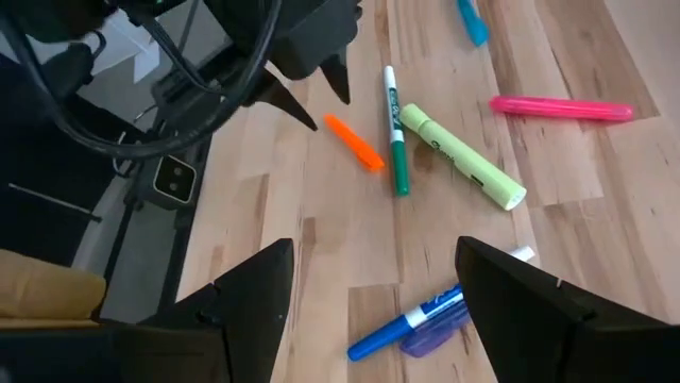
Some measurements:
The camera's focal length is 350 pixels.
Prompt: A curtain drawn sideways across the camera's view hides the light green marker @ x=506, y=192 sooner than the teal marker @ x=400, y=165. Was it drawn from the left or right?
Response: right

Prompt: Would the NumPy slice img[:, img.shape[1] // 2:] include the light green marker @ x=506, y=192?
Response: yes

